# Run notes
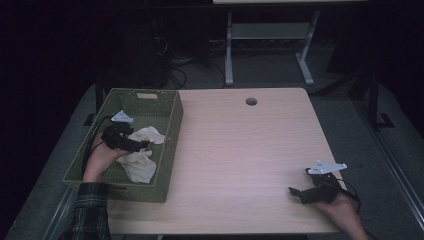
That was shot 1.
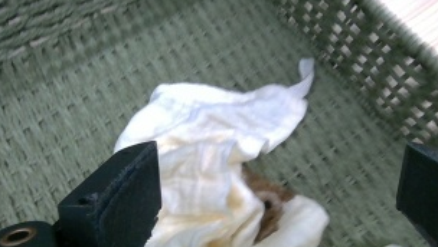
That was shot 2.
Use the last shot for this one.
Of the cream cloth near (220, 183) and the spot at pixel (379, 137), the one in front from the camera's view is the cream cloth near (220, 183).
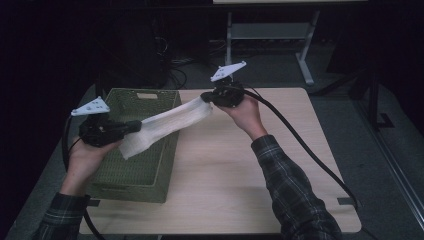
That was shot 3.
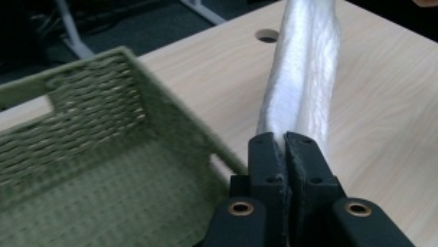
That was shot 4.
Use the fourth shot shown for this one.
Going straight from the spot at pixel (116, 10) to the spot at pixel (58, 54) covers 47.0cm.
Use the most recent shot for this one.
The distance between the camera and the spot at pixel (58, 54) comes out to 172.4cm.
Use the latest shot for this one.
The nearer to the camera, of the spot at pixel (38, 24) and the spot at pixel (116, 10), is the spot at pixel (38, 24).
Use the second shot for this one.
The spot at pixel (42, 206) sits 20.2cm from the camera.
